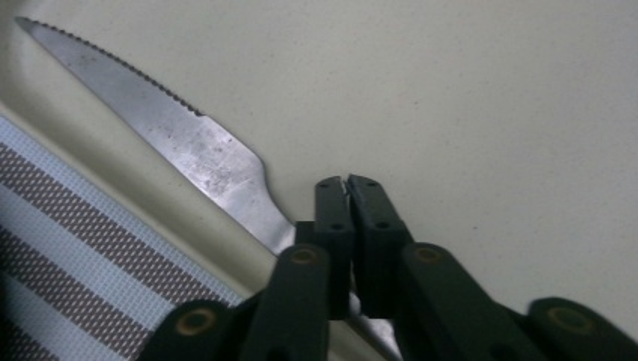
Q: how far away is the serrated table knife at pixel (161, 128) from the camera in this shot
Give it in centimeters.
A: Maybe 11.1cm.
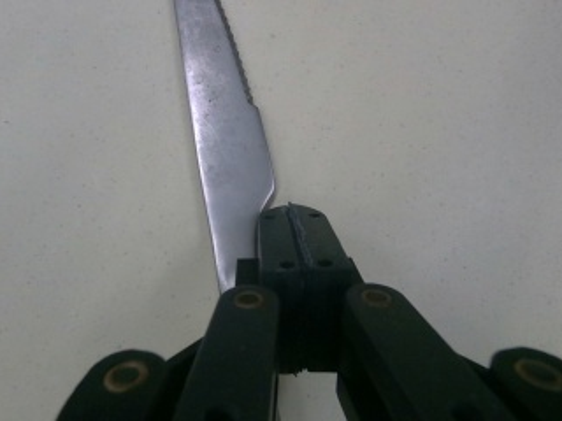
Q: how far away is the point at (436, 95) from the camera in this shot
Give it in centimeters.
A: Maybe 12.6cm.
